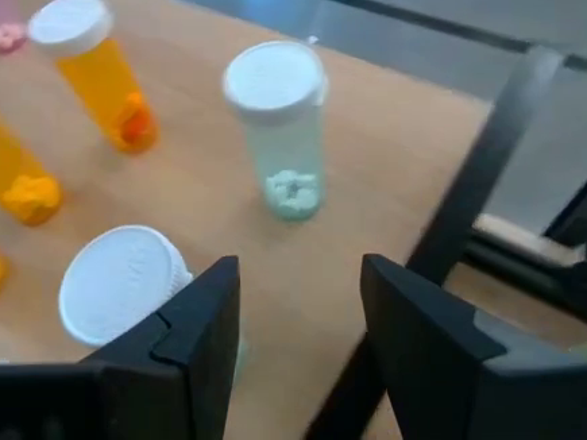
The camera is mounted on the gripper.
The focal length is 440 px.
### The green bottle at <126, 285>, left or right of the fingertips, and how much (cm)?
Looks like 3.9 cm to the left.

